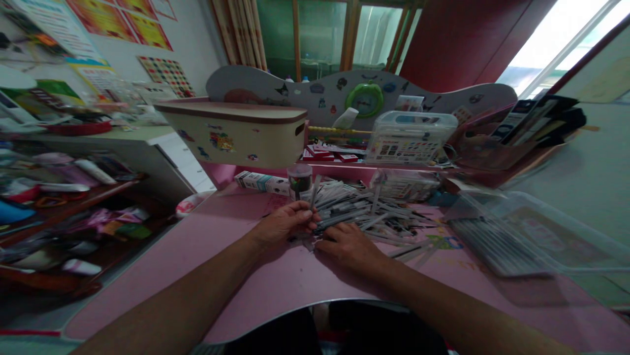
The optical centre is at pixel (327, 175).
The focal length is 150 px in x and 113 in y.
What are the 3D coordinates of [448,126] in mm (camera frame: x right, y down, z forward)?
(248, -133, 314)

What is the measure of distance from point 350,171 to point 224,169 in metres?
0.407

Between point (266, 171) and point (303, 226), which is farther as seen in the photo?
point (266, 171)

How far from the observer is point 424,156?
0.358 m

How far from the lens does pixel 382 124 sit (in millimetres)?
304

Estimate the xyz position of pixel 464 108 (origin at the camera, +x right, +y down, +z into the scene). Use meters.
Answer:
(0.335, -0.216, 0.373)

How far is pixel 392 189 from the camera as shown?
434 millimetres

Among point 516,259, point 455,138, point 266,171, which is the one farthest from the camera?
point 266,171

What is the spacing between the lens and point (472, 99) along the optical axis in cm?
36.4

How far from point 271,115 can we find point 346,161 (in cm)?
20.4

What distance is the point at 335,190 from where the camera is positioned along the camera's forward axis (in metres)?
0.412

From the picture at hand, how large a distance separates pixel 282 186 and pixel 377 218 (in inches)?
10.70

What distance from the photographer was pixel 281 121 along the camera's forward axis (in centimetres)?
25.8

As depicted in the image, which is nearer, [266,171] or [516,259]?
[516,259]

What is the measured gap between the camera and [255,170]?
517mm

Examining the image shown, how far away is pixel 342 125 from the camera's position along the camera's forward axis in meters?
0.380

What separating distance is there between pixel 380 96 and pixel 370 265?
1.466ft

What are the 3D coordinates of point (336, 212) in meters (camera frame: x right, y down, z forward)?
(0.021, 0.119, 0.364)

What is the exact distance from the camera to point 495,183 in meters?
0.421

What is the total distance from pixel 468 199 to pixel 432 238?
0.459ft

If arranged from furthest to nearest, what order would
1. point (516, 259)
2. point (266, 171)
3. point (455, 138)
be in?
point (266, 171) → point (455, 138) → point (516, 259)

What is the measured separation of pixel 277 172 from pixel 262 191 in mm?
100
